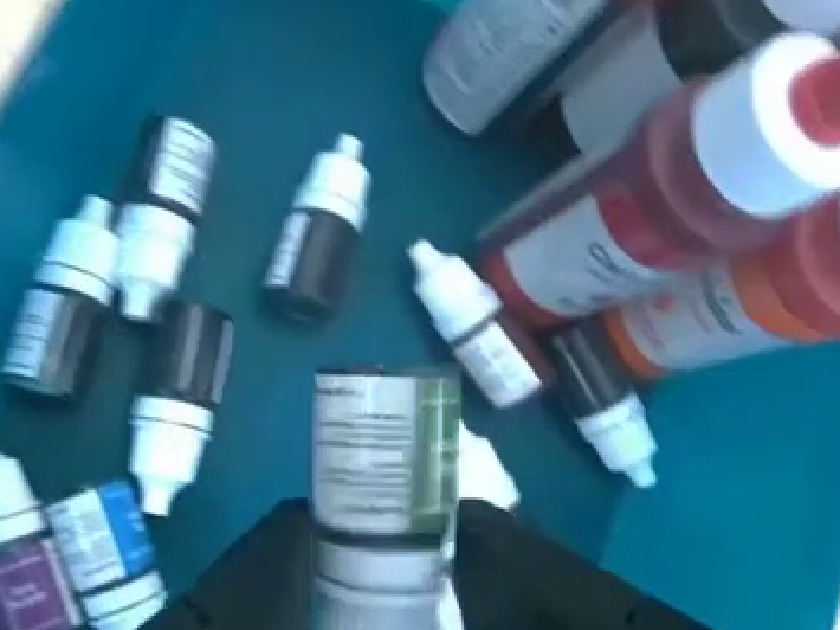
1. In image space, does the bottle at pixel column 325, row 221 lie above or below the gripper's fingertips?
above
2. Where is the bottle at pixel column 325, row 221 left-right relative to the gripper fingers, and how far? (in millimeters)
left 7
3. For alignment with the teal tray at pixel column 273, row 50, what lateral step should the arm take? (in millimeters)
left 21
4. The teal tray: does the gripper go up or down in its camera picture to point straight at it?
up
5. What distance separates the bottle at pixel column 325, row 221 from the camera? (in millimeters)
187
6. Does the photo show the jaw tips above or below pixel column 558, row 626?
above
